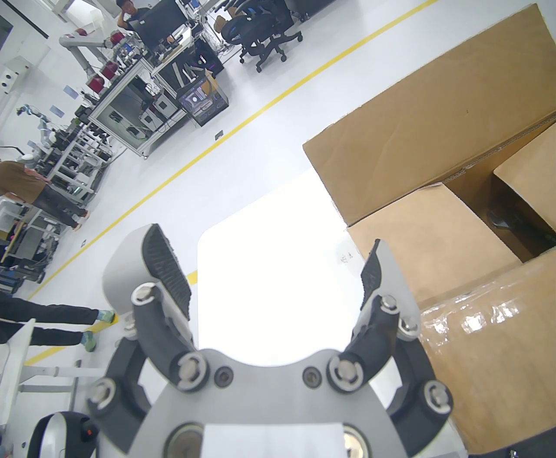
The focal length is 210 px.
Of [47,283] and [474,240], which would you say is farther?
[47,283]

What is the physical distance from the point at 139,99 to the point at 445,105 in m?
3.96

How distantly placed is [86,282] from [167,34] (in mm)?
3294

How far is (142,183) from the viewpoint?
9.394 feet

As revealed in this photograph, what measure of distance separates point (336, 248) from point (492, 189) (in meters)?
0.26

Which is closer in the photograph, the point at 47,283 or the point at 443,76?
the point at 443,76

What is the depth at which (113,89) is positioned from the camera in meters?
2.52

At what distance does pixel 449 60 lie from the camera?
0.20 meters

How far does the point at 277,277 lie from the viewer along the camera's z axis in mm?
478

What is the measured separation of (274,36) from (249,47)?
49.4 centimetres

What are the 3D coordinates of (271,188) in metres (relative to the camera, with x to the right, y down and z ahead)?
(0.008, -0.313, 1.530)

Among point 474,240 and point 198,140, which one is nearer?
point 474,240

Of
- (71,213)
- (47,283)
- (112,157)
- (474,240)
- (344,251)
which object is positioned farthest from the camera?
(112,157)

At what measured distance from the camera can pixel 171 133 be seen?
3.18 meters

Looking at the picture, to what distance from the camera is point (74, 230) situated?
12.032 ft

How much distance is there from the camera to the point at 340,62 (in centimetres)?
179.5

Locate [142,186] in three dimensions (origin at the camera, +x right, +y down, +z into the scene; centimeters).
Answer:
(-176.7, -61.5, 282.1)

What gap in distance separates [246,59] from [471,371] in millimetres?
3941

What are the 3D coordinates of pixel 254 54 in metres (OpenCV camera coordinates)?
(-0.195, -2.203, 2.497)

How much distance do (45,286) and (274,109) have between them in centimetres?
463.1

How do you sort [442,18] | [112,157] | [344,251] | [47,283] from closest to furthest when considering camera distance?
[344,251] < [442,18] < [47,283] < [112,157]

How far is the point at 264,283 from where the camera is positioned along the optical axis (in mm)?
489

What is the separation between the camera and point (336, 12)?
2.29 metres
